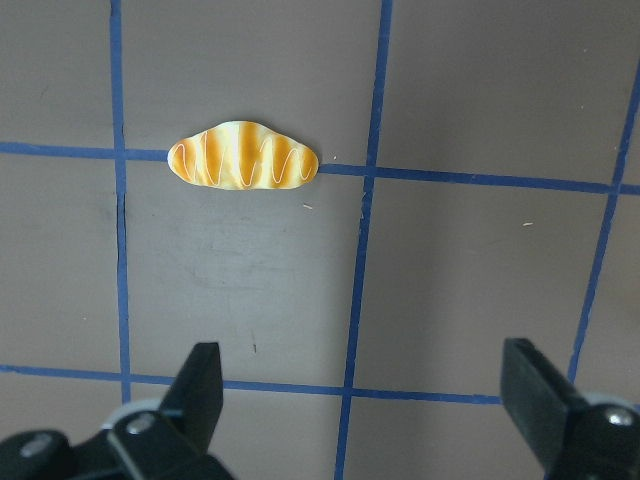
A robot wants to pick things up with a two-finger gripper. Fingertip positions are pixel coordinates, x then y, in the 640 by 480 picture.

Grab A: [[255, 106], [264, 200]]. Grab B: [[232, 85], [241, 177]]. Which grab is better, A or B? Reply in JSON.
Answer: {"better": "A", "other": "finger_hits_object"}

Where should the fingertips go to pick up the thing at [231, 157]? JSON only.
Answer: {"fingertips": [[242, 108], [248, 198]]}

